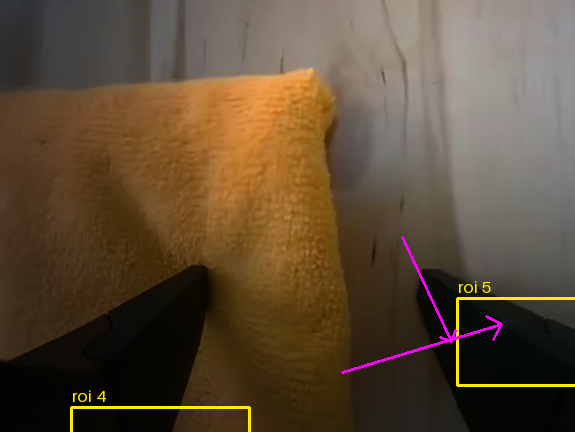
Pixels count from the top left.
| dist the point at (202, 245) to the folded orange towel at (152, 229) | 1.7 cm |
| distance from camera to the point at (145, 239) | 11.2 cm |
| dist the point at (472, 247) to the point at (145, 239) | 9.5 cm |
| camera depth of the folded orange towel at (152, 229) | 11.2 cm |
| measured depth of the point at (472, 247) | 11.3 cm |
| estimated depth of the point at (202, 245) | 10.8 cm |
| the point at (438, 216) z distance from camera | 11.5 cm |
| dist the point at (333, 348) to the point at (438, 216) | 5.0 cm |
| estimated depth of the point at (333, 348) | 9.9 cm |
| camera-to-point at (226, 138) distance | 10.9 cm |
